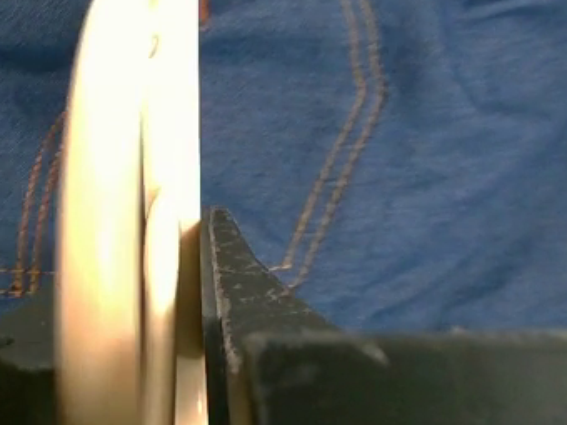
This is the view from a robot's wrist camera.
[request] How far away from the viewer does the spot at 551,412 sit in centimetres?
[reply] About 3.4 cm
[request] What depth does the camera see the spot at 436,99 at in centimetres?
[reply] About 29.3 cm
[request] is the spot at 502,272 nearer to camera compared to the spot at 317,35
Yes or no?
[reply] No
